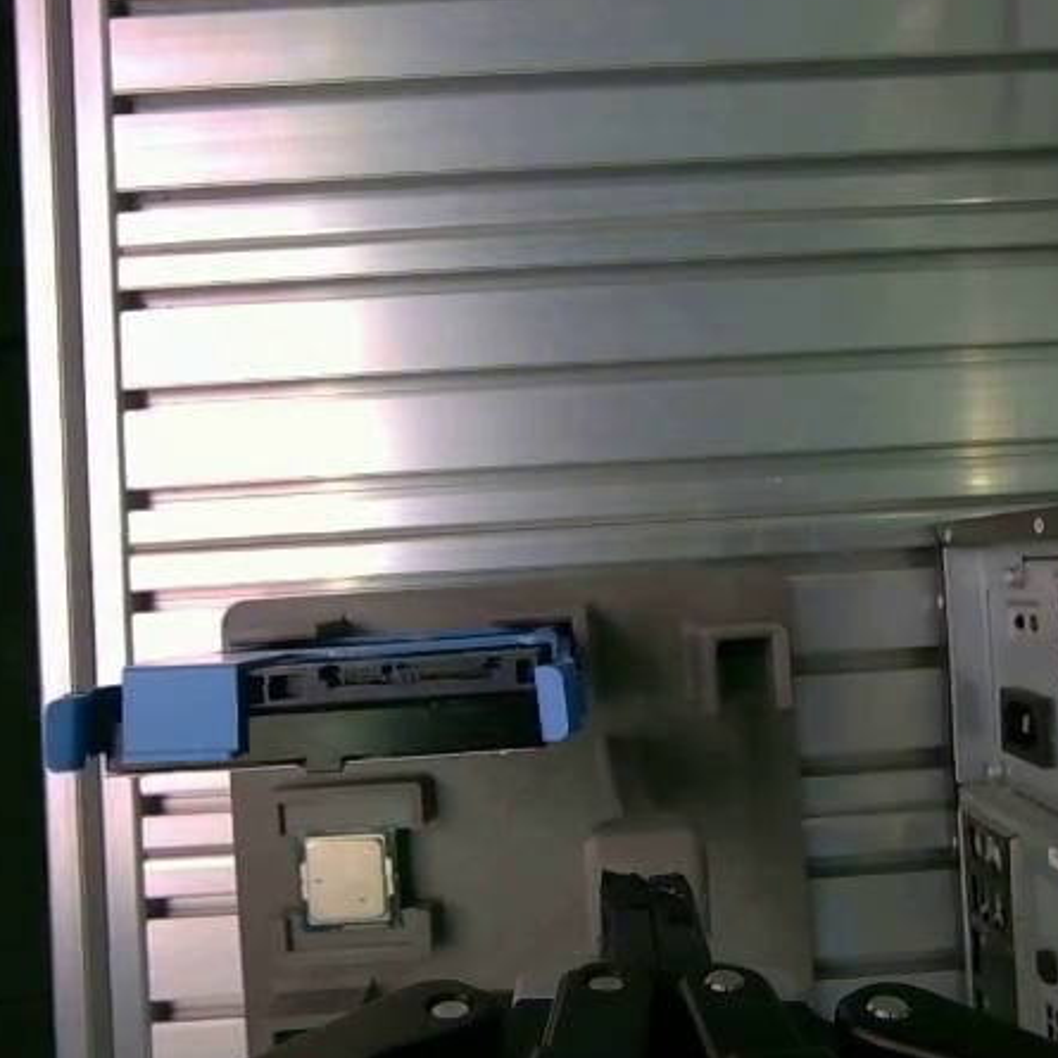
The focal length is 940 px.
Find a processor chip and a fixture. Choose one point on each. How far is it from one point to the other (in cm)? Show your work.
Processor chip: at (348, 878), depth ≈ 34.6 cm
Fixture: at (721, 781), depth ≈ 36.3 cm
Difference in the image plane ≈ 14.4 cm
Depth difference = 36.3 − 34.6 = 1.7 cm
Straight-line distance = √(difference in the image plane² + depth difference²) = √(14.4² + 1.7²) = 14.5 cm
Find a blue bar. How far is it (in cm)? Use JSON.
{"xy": [383, 688], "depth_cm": 21.4}
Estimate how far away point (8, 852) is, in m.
1.169
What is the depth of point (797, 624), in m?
0.371
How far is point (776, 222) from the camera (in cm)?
37.6
